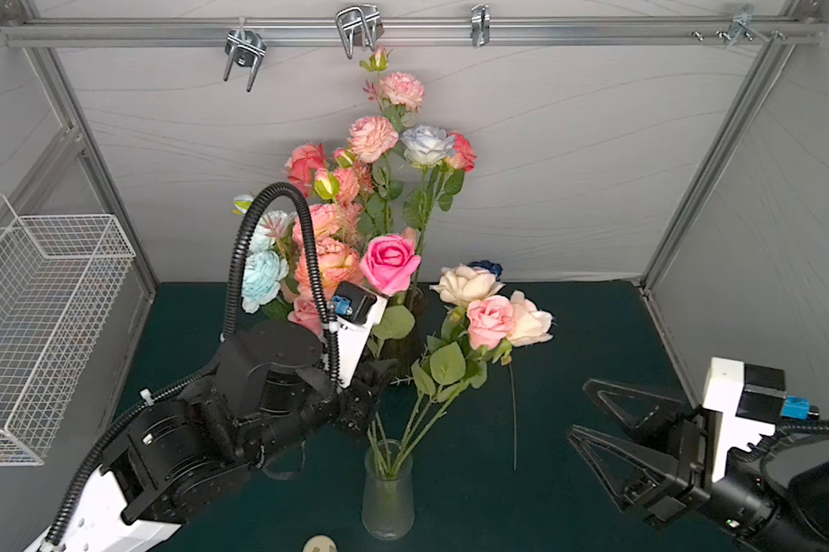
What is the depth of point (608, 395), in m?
0.48
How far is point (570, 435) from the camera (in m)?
0.43
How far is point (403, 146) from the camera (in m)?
0.79
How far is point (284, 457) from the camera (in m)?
0.44
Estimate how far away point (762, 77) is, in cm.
89.2
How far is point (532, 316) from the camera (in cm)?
60.7
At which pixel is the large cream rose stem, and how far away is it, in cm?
(531, 326), 61.6 cm
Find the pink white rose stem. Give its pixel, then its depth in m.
(490, 317), 0.591 m
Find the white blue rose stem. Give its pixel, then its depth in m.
(424, 146), 0.773 m
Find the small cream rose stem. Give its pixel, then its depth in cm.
(458, 286), 65.2 cm
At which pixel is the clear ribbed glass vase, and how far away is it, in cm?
(387, 512), 88.0 cm
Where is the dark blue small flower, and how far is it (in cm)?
(483, 263), 122.9 cm
